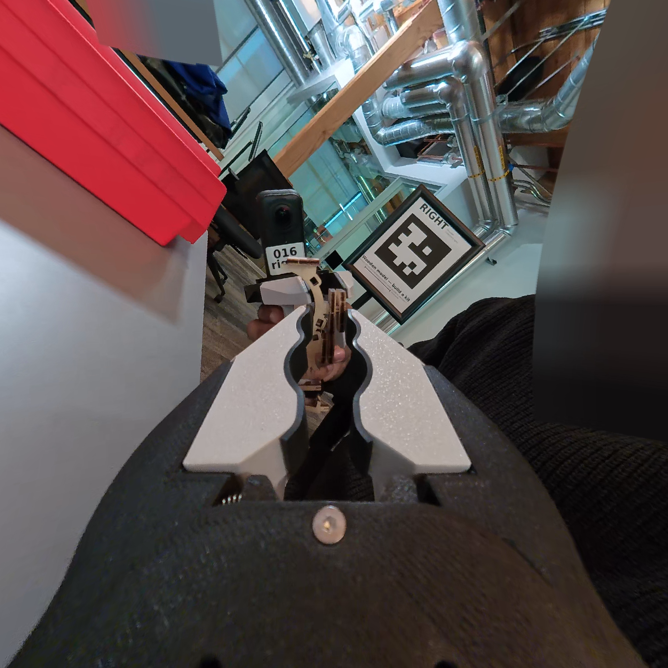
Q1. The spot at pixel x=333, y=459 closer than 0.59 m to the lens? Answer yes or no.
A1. yes

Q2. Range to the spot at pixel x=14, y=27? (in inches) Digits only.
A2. 8.1

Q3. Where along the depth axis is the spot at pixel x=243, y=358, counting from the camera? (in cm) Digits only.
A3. 9.6

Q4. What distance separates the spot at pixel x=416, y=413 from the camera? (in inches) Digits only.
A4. 3.0

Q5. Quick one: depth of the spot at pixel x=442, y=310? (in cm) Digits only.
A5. 295.1

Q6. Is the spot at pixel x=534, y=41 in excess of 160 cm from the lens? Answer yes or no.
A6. yes

